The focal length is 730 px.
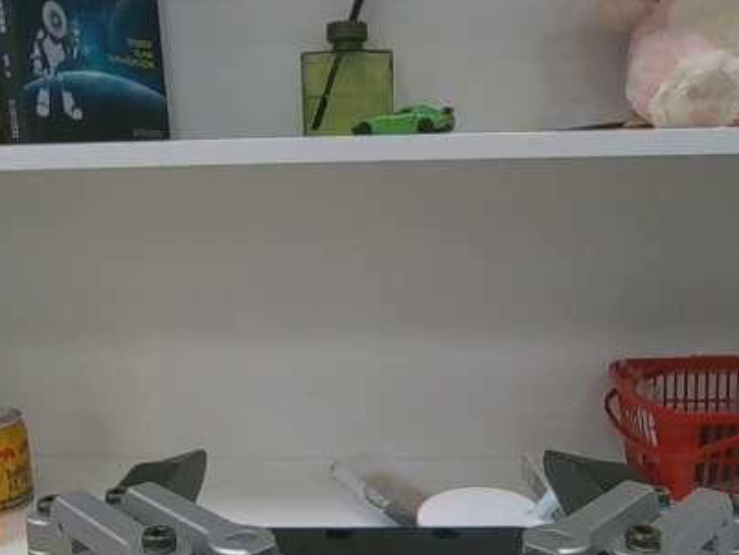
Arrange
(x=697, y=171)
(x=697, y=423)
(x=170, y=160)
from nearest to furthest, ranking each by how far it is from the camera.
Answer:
(x=170, y=160) < (x=697, y=423) < (x=697, y=171)

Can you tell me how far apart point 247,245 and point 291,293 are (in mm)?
70

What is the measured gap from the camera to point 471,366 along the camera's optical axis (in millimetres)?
790

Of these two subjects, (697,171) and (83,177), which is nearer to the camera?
(83,177)

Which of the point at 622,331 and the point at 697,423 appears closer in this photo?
the point at 697,423

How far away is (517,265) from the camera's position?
0.773 meters

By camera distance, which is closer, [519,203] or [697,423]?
[697,423]

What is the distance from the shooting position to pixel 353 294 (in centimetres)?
78.1

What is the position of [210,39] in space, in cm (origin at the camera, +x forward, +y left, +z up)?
(74.0, 16.3, 24.3)

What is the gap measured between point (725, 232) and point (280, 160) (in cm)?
55.4

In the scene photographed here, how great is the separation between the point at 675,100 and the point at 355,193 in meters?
0.327

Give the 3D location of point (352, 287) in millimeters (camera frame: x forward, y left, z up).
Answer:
(779, 19, -11)

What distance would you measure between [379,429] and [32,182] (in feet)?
1.524

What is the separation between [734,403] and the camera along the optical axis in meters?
0.775

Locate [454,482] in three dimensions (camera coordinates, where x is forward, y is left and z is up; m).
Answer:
(0.744, -0.087, -0.212)

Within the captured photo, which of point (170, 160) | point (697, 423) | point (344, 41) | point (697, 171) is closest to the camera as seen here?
point (170, 160)

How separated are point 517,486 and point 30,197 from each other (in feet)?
1.968

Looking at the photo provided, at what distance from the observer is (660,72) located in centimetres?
56.2

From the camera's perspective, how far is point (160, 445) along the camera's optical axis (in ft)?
2.664

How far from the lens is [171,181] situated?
0.761m

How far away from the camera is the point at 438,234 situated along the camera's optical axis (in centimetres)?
76.9

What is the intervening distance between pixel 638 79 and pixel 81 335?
24.23 inches

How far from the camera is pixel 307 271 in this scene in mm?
778
